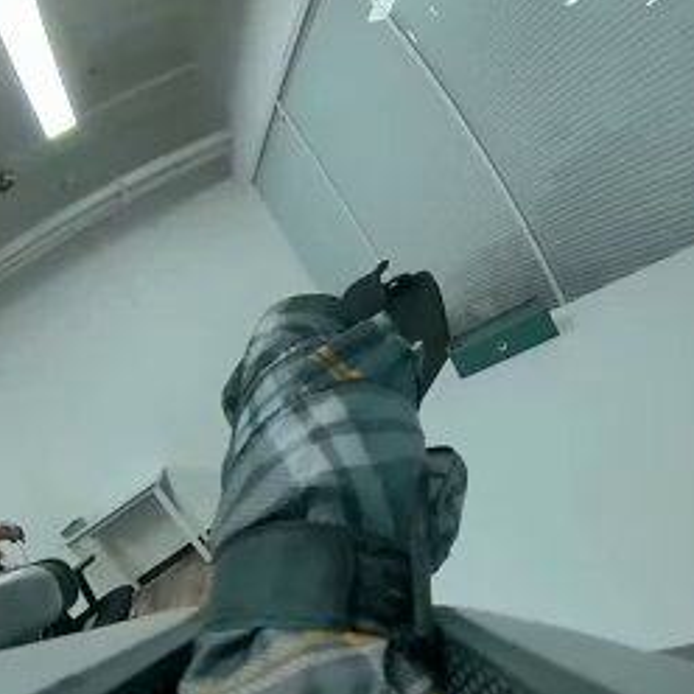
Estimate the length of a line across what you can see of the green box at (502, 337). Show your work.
Real size ≈ 22.2 cm
Opposite edges: (455, 359), (549, 316)
Size in pixels = √((549 - 455)² + (359 - 316)²) = 103 px
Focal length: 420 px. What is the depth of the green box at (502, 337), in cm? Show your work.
Distance = focal length · real size / size in pixels = 420 · 22.2 / 103 = 90.5 cm
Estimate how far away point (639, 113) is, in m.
0.880
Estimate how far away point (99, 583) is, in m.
2.920
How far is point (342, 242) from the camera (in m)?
2.643
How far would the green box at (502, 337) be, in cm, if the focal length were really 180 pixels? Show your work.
Distance = focal length · real size / size in pixels = 180 · 22.2 / 103 = 38.8 cm
